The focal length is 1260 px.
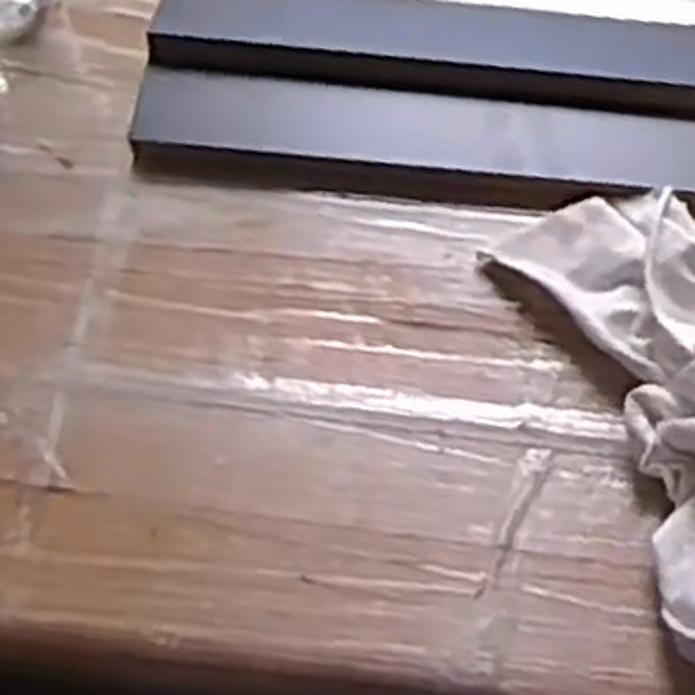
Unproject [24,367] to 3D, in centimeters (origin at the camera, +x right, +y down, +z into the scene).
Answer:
(-13.2, 0.8, 53.1)

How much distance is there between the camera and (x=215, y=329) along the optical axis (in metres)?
0.54

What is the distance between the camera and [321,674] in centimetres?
47.7

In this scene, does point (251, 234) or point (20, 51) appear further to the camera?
point (20, 51)

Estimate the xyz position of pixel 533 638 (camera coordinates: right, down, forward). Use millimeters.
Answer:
(70, 108, 471)

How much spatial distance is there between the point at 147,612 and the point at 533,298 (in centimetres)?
20.1

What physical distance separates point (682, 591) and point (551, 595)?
0.05m

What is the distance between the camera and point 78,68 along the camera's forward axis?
0.61m

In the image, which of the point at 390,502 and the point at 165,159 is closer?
the point at 390,502

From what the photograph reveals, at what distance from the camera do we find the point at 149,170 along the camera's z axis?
22.58 inches

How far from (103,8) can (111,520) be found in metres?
0.26

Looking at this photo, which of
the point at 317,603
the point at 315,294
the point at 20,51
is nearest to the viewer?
the point at 317,603

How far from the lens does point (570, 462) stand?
502 millimetres

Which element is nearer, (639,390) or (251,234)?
(639,390)

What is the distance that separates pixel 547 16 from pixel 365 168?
13.2cm

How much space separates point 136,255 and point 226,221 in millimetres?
42

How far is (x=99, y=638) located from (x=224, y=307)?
5.62 inches

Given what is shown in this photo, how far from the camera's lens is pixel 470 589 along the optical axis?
1.575 feet

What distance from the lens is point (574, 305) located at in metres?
0.52

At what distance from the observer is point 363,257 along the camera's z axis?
0.55 metres

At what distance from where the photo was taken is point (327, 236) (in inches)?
21.72

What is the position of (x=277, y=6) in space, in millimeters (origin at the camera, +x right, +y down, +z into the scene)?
(-34, -166, 611)

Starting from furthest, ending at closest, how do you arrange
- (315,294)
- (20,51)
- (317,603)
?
(20,51), (315,294), (317,603)
